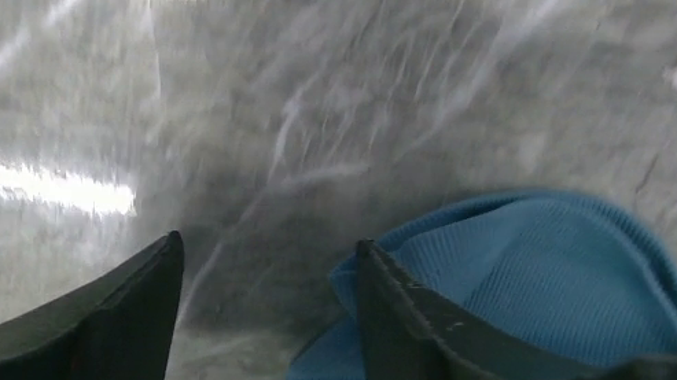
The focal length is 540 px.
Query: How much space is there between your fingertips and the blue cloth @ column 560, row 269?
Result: 91 millimetres
